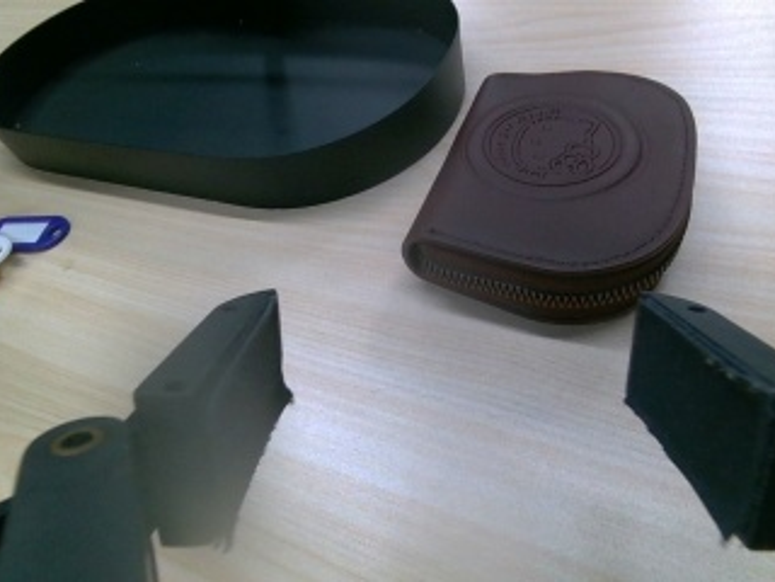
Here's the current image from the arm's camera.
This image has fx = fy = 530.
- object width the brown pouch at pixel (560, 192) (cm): 9
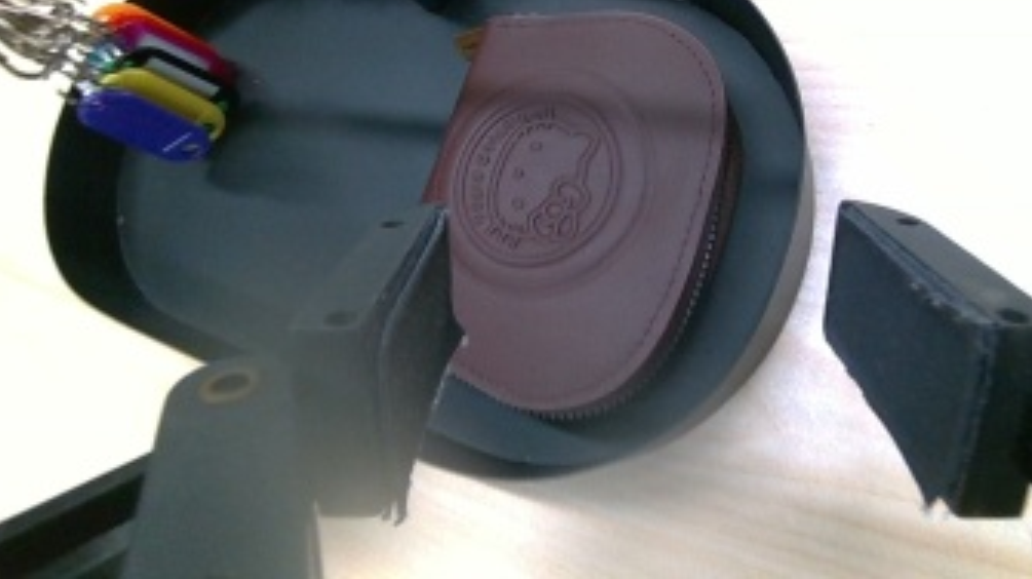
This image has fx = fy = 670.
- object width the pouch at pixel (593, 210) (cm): 8
